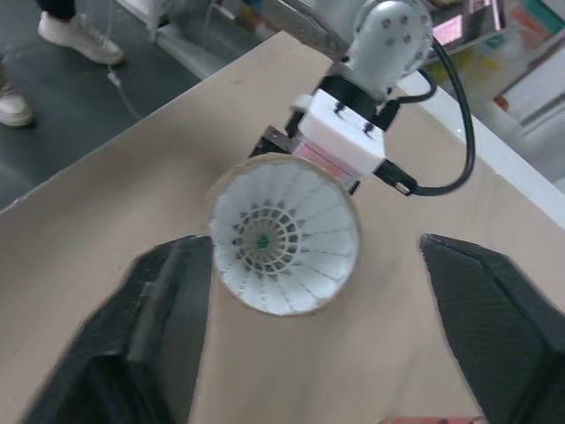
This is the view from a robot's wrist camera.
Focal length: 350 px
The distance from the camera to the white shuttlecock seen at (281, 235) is 17.1 cm.
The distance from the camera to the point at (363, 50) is 22.4 cm.
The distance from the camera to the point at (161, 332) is 5.8 cm.
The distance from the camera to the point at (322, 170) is 15.6 cm.
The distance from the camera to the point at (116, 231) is 23.7 cm.
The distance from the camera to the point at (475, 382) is 7.4 cm.
